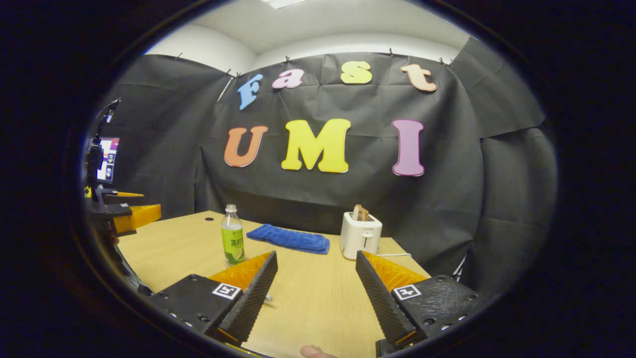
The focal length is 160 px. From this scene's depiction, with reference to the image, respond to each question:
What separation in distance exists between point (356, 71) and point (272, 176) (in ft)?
3.06

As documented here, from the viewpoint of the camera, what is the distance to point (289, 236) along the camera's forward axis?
2.201 ft

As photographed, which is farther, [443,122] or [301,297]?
[443,122]

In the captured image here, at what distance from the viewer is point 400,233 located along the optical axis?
2.206ft

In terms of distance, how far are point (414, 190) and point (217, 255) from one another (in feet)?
2.78

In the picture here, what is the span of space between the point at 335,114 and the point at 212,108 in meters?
1.10

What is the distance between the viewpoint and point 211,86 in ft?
3.18

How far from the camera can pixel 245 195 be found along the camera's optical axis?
878 mm

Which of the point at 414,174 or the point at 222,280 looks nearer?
the point at 222,280

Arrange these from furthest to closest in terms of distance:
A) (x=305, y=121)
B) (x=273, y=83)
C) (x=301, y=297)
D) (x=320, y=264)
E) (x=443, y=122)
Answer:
(x=273, y=83), (x=305, y=121), (x=443, y=122), (x=320, y=264), (x=301, y=297)

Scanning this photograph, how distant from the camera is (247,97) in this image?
100.8 cm

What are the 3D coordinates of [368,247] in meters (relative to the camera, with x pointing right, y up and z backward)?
(0.170, -0.253, -0.495)

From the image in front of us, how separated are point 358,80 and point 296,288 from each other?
1.16 m

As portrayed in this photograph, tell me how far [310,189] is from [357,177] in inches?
9.48

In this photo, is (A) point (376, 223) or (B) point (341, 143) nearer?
(A) point (376, 223)

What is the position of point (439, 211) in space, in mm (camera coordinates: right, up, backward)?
(551, -149, -576)

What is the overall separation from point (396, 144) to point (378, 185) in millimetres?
232

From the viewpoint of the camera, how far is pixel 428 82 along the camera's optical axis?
0.61 metres

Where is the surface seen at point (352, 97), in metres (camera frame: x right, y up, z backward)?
(0.184, 0.544, -0.784)

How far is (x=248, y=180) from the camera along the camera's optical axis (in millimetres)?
883

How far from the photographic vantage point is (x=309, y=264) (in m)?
0.47

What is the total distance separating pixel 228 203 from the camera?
921mm

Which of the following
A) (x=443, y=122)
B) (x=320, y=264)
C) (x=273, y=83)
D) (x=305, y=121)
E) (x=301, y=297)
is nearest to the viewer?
(x=301, y=297)
